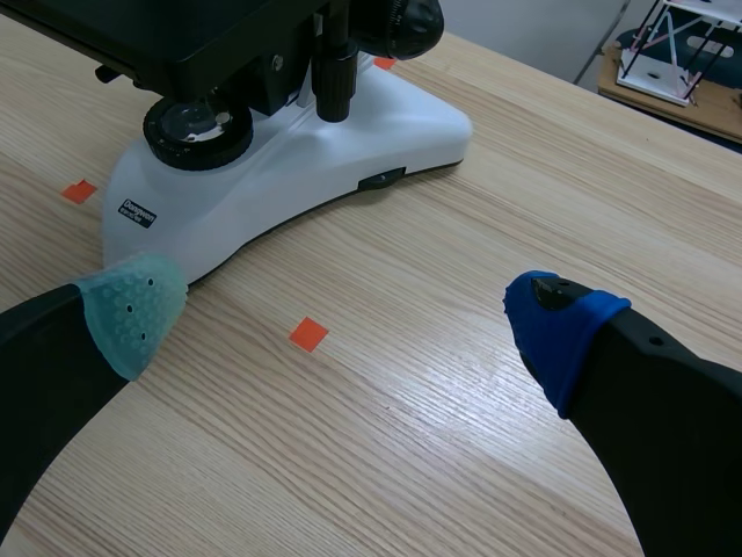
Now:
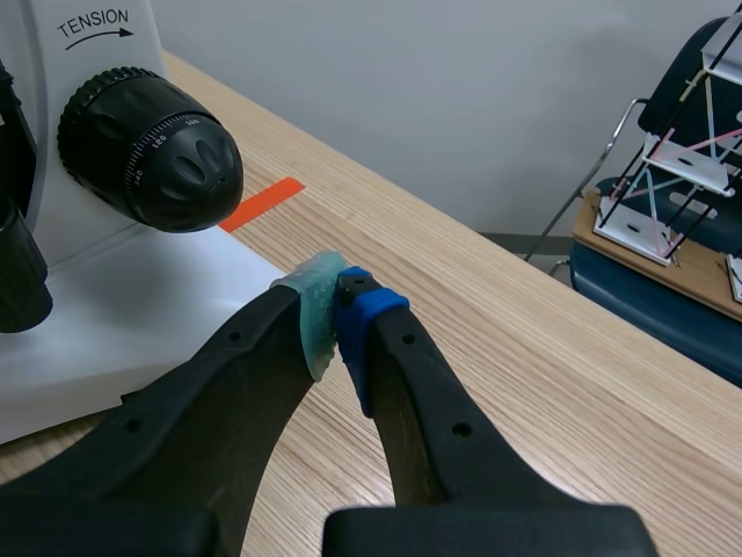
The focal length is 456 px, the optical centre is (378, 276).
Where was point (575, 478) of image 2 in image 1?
[636, 213]
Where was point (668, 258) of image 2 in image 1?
[686, 98]
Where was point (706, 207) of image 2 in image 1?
[721, 46]
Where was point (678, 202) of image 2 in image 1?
[695, 45]
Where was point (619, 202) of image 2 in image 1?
[639, 52]
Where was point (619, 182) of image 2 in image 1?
[639, 32]
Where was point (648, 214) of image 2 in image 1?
[667, 59]
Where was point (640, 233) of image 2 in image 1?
[660, 79]
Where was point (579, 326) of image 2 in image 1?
[627, 127]
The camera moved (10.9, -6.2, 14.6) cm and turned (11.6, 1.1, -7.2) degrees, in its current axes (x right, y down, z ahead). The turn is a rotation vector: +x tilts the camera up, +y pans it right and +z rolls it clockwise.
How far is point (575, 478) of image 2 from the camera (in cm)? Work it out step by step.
Same point in image 1: (636, 213)
Lens distortion: small
With the camera's turn undone = (636, 213) rotated by (-11.6, -1.1, 7.2) degrees = (625, 338)
Parallax in y = 338 - 478 = -140 px
Pixels from centre = 338 - 276 = 62 px
Depth = (focal length · move down - pixels from centre · move ahead) / parallax = (456 · (-6.2) - 62 · 14.6) / (-140) = (-2827.2 - 905.2) / (-140) = -3732.4 / (-140) = 26.7 cm
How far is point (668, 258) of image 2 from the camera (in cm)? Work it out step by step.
Same point in image 1: (686, 98)
Lens distortion: small
With the camera's turn undone = (686, 98) rotated by (-11.6, -1.1, 7.2) degrees = (672, 235)
Parallax in y = 235 - 258 = -23 px
Pixels from centre = 235 - 276 = -41 px
Depth = (focal length · move down - pixels from centre · move ahead) / parallax = (456 · (-6.2) - (-41) · 14.6) / (-23) = (-2827.2 - (-598.6)) / (-23) = -2228.6 / (-23) = 96.9 cm
